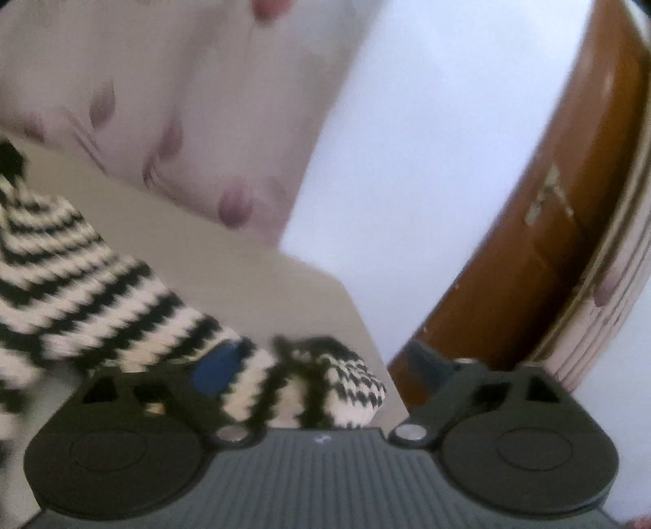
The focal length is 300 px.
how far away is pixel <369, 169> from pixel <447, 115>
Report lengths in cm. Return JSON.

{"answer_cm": 18.2}

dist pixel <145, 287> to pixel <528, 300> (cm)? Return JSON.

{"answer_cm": 89.8}

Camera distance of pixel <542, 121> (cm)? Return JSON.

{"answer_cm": 47.2}

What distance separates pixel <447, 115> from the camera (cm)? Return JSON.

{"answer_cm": 45.1}

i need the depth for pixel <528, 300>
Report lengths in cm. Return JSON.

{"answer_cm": 71.0}

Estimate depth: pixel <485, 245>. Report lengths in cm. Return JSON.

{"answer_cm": 58.9}

